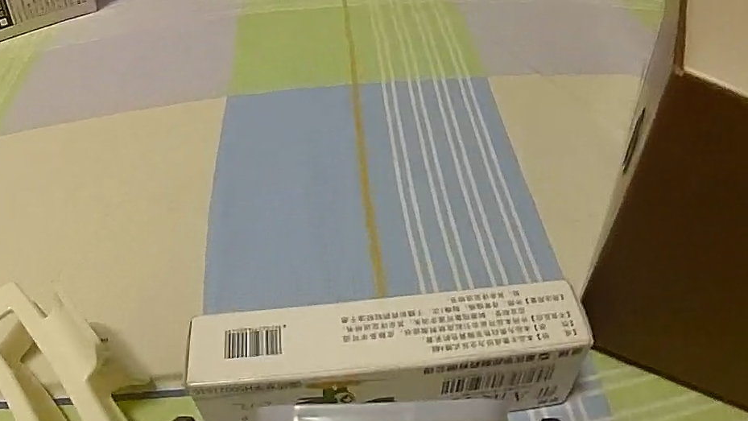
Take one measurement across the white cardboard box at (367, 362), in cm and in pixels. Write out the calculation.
Actual size ≈ 12.4 cm
Endpoints: (187, 380), (590, 341)
Apparent size = √((590 − 187)² + (380 − 341)²) = 405 px
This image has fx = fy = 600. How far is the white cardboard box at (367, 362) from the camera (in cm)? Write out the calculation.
Distance from the camera = focal length × actual size / apparent size = 600 × 12.4 / 405 = 18.4 cm
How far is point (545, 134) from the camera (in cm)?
29.6
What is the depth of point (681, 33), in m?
0.145
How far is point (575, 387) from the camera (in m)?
0.210
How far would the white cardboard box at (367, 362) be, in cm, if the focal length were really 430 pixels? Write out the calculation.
Distance from the camera = focal length × actual size / apparent size = 430 × 12.4 / 405 = 13.2 cm
